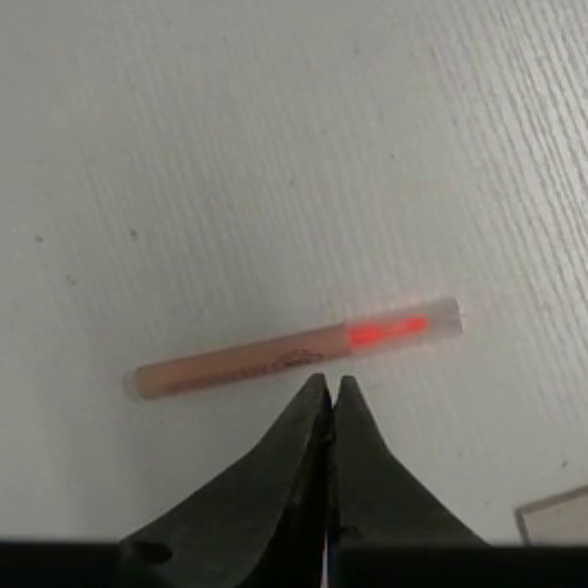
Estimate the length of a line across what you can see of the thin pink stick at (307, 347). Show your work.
True size ≈ 12.0 cm
Edges: (128, 387), (460, 314)
Size in pixels = √((460 - 128)² + (387 - 314)²) = 340 px
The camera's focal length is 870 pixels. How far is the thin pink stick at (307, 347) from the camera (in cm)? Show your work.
Depth = focal length × true size / size in pixels = 870 × 12.0 / 340 = 30.7 cm
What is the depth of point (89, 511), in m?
0.31
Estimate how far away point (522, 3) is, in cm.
29.3
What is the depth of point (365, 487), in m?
0.10
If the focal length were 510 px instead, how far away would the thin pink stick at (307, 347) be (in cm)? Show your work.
Depth = focal length × true size / size in pixels = 510 × 12.0 / 340 = 18.0 cm
